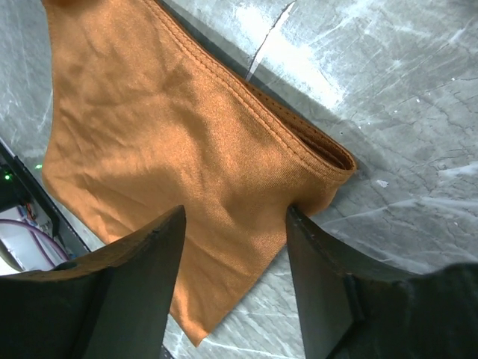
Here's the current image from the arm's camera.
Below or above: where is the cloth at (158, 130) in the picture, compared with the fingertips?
Above
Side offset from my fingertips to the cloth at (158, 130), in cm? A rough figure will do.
Left by 5 cm
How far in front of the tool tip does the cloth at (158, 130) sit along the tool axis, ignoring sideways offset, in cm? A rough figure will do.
Around 7 cm
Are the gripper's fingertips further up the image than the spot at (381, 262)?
Yes
